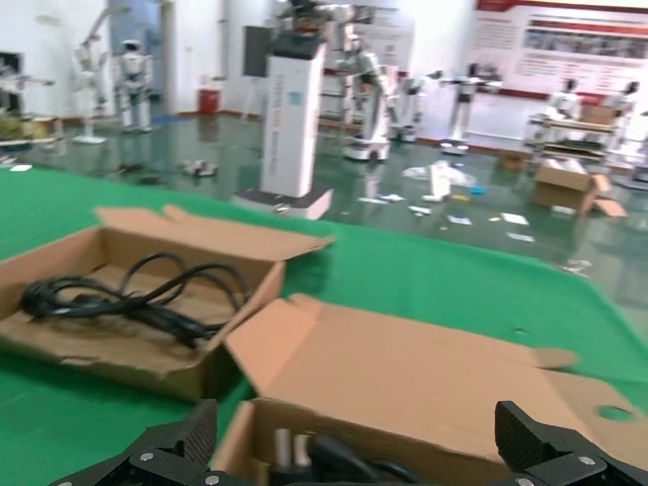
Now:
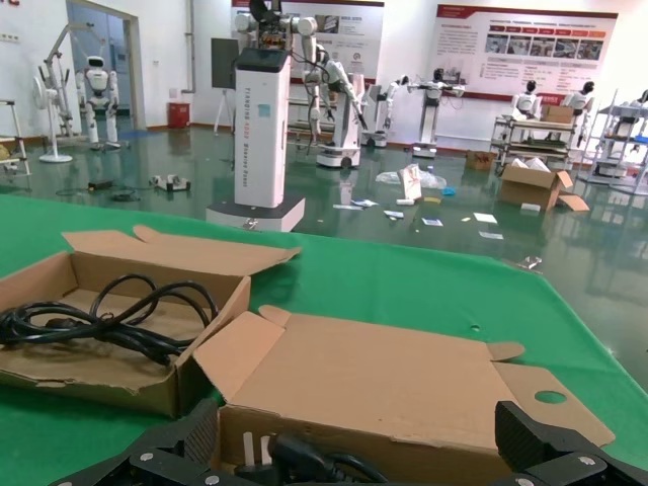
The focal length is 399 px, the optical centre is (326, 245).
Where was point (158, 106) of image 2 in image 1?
[189, 92]
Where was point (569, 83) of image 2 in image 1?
[611, 83]
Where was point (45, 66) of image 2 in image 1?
[83, 49]
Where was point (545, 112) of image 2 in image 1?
[584, 113]
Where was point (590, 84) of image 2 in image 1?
[633, 84]
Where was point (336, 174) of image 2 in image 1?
[363, 167]
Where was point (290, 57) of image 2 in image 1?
[323, 45]
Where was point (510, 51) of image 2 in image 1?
[551, 47]
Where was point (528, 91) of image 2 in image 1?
[566, 90]
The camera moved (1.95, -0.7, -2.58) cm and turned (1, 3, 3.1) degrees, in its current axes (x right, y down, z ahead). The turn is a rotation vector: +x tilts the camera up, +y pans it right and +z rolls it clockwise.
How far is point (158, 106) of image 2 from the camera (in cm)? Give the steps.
In image 1: (189, 92)
Lens distortion: small
With the camera's turn undone = (189, 92) rotated by (-1, -3, -3.1) degrees = (158, 105)
Disparity in y = 105 - 106 = -1 px, too small to triangulate
Depth by eye ≈ 647.3 cm
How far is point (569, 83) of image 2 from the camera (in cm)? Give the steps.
In image 1: (611, 83)
Lens distortion: small
With the camera's turn undone = (611, 83) rotated by (-1, -3, -3.1) degrees = (570, 82)
Disparity in x = 570 - 569 = 1 px, too small to triangulate
Depth by eye ≈ 602.7 cm
